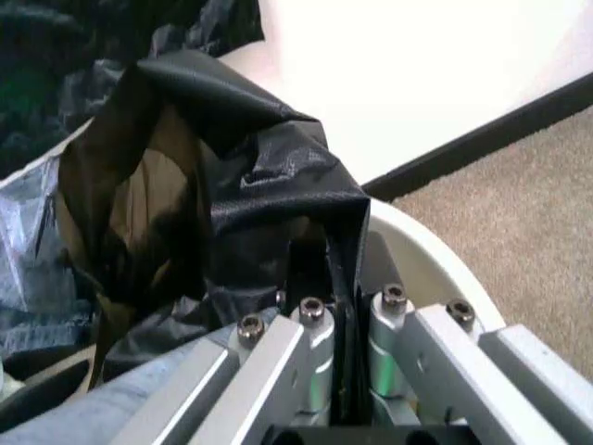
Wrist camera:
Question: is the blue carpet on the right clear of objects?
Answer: It's beige, not blue, and looks clear

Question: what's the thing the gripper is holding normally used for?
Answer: Lining a bin to hold trash

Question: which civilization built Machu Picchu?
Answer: The Inca built Machu Picchu in the 15th century.

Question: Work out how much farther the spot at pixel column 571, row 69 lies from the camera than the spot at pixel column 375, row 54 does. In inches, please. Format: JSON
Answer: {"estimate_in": 3.1}

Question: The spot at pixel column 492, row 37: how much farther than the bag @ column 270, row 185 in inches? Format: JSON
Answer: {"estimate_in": 11.7}

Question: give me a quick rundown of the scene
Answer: A metal two-finger gripper is pinching thin black plastic over a round white container. More dark plastic and some bluish material are on the left. Beige carpet and a white wall with a dark baseboard are on the right.

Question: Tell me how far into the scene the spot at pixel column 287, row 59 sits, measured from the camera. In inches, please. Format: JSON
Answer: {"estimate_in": 14.8}

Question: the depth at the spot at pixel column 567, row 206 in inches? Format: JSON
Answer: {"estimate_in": 17.4}

